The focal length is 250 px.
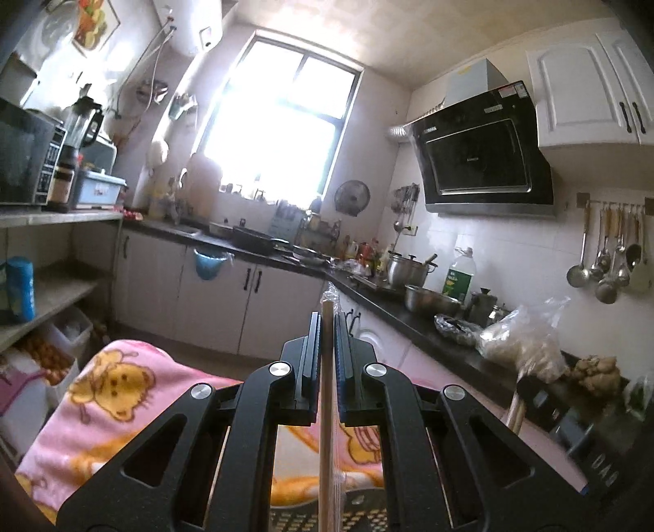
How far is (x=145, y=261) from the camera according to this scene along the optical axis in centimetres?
114.5

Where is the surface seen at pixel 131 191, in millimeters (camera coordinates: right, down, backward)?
(-1278, -452, -1241)

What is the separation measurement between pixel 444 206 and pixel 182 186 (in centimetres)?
162.5

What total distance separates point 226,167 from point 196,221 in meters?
0.506

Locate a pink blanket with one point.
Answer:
(110, 393)

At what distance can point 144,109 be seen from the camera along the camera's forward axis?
3.572ft

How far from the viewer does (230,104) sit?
1719mm

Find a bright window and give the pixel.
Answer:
(278, 135)

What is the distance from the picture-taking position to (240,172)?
184.2 centimetres

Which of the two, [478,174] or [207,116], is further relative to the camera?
[207,116]

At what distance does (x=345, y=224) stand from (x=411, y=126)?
97.5cm

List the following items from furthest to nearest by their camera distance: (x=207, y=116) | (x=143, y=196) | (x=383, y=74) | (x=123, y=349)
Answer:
(x=383, y=74) > (x=207, y=116) > (x=143, y=196) > (x=123, y=349)

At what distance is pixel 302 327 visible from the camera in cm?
151.0

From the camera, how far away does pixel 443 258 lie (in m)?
1.399

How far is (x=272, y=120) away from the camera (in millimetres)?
1861

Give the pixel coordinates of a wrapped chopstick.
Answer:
(326, 393)

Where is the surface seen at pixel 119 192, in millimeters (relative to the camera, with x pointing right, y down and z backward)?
(-1170, -382, -1022)

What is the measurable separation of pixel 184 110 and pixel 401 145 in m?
1.886

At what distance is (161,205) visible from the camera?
1489 millimetres

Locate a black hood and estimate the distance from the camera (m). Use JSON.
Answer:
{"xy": [482, 160], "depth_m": 0.997}

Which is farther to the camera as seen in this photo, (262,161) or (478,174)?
(262,161)

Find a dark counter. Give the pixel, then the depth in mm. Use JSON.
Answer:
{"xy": [271, 261], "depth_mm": 1390}
